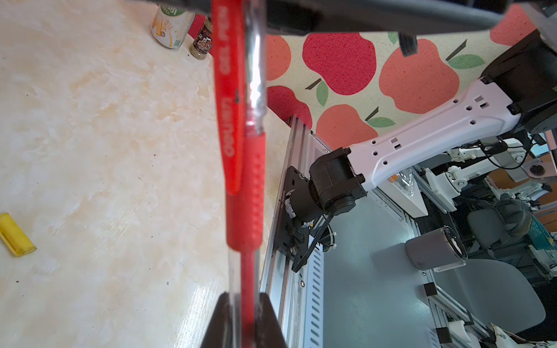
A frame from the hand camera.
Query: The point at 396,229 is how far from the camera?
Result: In this image, the depth of the point at 396,229 is roughly 81.2 centimeters.
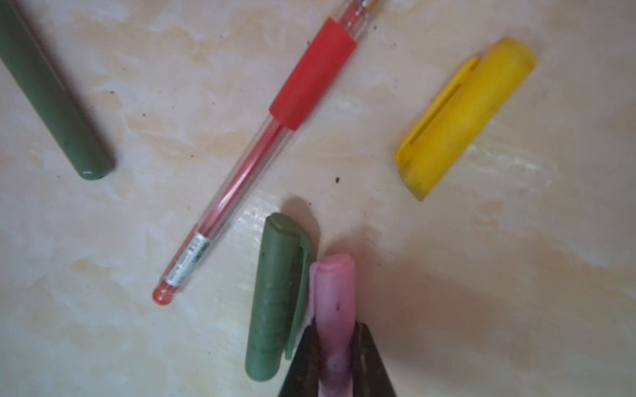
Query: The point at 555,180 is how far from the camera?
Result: In this image, the depth of the point at 555,180 is roughly 7.3 centimeters.
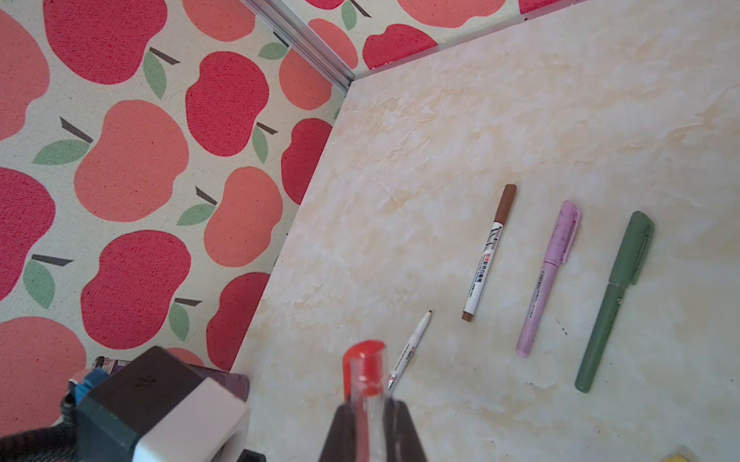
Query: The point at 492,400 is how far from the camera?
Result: In this image, the depth of the point at 492,400 is roughly 32.6 centimeters.
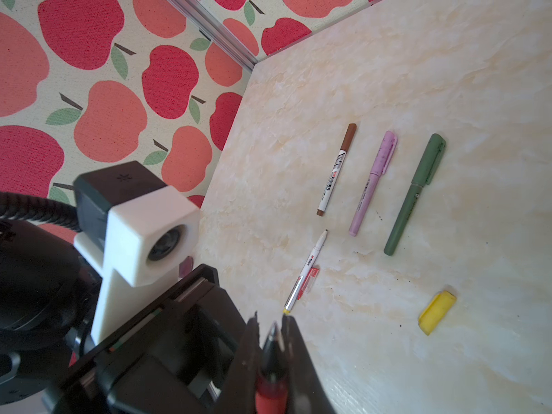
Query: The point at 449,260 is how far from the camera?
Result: In this image, the depth of the point at 449,260 is roughly 23.4 centimeters.
